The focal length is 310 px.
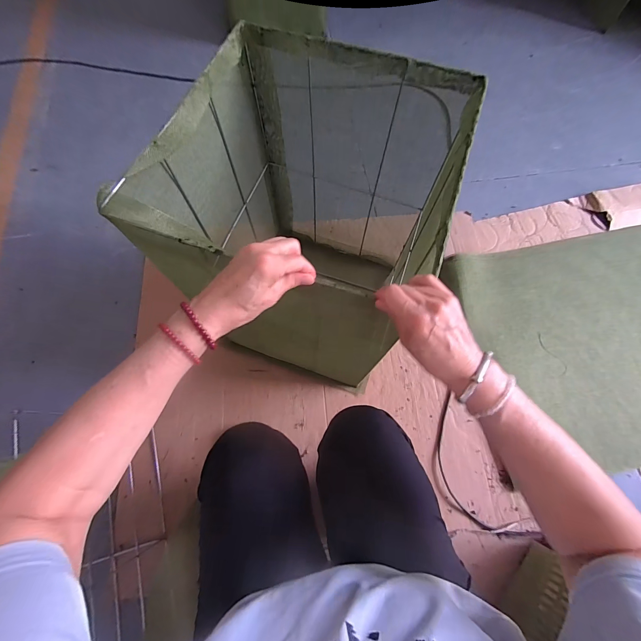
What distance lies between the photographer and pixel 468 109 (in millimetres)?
444

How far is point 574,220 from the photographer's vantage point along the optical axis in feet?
3.396

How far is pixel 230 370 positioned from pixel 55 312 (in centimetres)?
61.1

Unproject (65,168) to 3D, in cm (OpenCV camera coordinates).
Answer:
(-91.8, -54.7, 110.2)

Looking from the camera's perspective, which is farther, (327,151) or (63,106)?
(63,106)

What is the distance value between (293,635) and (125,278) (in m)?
1.094

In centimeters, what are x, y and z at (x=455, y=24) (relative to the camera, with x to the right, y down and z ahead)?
(61.7, -135.5, 139.8)

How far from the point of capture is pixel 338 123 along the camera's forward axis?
600mm

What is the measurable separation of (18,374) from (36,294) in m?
0.249

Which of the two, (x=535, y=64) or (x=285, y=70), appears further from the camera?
(x=535, y=64)

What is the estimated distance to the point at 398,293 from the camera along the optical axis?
309 mm

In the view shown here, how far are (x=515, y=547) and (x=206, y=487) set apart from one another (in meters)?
0.767

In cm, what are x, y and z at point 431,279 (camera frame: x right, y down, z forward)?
(11.9, -4.3, 32.7)

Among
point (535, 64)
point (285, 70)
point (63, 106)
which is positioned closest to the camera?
point (285, 70)

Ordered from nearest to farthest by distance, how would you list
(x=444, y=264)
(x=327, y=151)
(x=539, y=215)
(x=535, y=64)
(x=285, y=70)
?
(x=285, y=70), (x=327, y=151), (x=444, y=264), (x=539, y=215), (x=535, y=64)

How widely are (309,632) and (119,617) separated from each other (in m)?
0.745

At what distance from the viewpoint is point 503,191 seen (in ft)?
3.502

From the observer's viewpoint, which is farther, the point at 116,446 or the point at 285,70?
the point at 285,70

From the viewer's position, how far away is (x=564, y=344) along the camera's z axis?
2.881 ft

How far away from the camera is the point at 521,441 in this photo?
29.5 centimetres

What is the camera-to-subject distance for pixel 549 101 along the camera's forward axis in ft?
3.986

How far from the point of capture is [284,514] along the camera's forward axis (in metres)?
0.408

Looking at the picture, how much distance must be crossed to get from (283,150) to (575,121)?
123.4 centimetres
